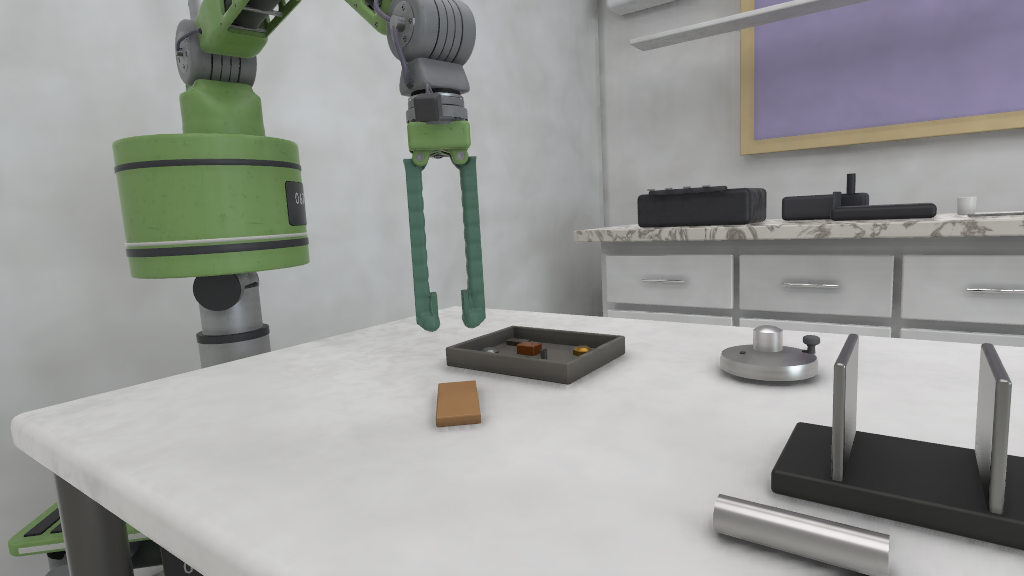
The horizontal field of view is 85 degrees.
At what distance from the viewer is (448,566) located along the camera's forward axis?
14.63 inches

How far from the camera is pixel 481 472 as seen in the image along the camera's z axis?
0.505 meters

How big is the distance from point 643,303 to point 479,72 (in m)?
1.459

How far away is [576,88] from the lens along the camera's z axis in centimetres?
365.2

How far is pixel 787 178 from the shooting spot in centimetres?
330.8

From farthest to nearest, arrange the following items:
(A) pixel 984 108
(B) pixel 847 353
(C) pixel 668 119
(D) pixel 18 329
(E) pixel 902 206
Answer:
(C) pixel 668 119, (A) pixel 984 108, (E) pixel 902 206, (D) pixel 18 329, (B) pixel 847 353

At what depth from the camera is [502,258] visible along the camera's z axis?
3.063m

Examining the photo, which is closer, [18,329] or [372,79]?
[18,329]

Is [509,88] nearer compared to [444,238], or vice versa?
[444,238]

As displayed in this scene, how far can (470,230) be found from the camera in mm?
646

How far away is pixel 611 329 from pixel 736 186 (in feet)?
9.151

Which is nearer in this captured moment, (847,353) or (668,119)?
(847,353)

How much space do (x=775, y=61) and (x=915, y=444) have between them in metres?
3.256

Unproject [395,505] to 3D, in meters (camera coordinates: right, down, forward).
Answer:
(-0.095, 0.177, 0.454)

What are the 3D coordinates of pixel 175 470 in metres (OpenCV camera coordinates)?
(-0.327, 0.177, 0.543)

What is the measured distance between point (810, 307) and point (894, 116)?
1.243m

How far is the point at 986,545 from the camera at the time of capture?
14.32 inches

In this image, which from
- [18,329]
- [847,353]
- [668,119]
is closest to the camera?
[847,353]

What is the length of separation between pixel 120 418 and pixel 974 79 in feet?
11.670

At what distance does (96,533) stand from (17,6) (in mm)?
1387

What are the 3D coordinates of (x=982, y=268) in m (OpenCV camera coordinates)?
(1.776, -0.074, 2.110)

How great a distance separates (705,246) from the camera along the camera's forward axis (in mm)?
2774

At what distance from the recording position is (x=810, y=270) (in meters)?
2.449
